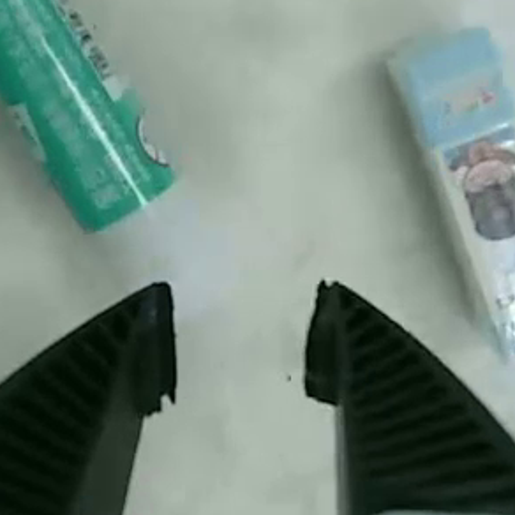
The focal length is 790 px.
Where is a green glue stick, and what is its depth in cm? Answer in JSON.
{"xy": [50, 74], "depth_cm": 12.7}
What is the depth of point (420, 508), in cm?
8.4
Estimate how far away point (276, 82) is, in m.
0.14
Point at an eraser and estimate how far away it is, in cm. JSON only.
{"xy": [478, 191], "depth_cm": 13.3}
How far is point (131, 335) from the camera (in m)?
0.12
